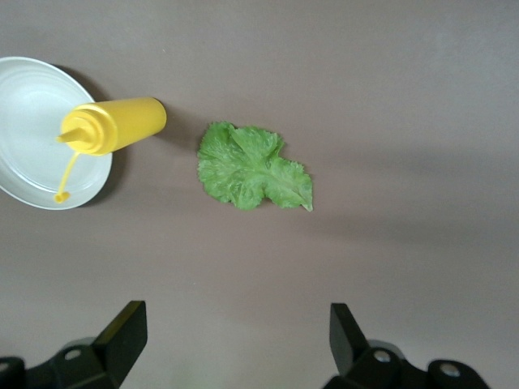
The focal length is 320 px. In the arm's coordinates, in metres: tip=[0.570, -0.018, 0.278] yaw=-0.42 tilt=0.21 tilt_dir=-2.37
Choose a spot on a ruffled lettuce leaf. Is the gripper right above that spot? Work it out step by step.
Ruffled lettuce leaf: pixel (252, 168)
Spot straight below the gripper: (266, 180)
Offset right in the image ~ -0.019 m
Offset up in the image ~ 0.015 m
Image right, in the arm's axes = (cos(yaw), sin(yaw)) = (cos(-0.42), sin(-0.42)) = (0.913, -0.408)
Image up, in the arm's axes = (-sin(yaw), cos(yaw)) = (0.408, 0.913)
Move = offset right * image right + offset up * image up = -0.019 * (0.913, -0.408) + 0.015 * (0.408, 0.913) = (-0.011, 0.021) m
Target = tip + move = (0.570, -0.018) + (-0.011, 0.021) = (0.559, 0.003) m
Distance to move = sqrt((-0.011)**2 + 0.021**2) = 0.024 m
Lined up (within 0.02 m)? 0.024 >= 0.02, so no
